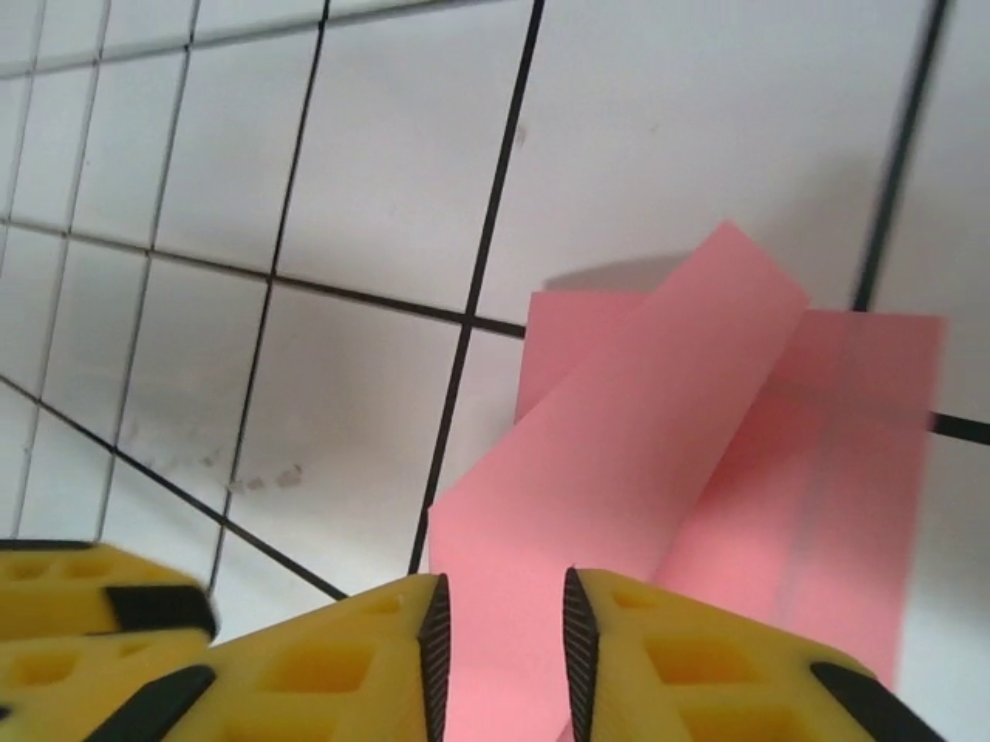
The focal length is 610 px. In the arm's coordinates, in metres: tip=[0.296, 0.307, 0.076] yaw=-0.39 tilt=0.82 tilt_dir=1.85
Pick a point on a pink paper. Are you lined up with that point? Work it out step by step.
Pink paper: pixel (593, 483)
Going straight down, the gripper lands at: (655, 552)
Error right in the picture ~ -0.013 m
Error up in the picture ~ 0.016 m
Picture right, in the arm's axes = (cos(yaw), sin(yaw)) = (cos(-0.39), sin(-0.39)) = (0.925, -0.380)
Picture up, in the arm's axes = (-sin(yaw), cos(yaw)) = (0.380, 0.925)
Move = error right * picture right + error up * picture up = -0.013 * (0.925, -0.380) + 0.016 * (0.380, 0.925) = (-0.006, 0.020) m
Target = tip + move = (0.296, 0.307) + (-0.006, 0.020) = (0.290, 0.327) m
Distance to move = sqrt((-0.006)**2 + 0.020**2) = 0.021 m
Lined up (within 0.02 m)? 0.021 >= 0.02, so no
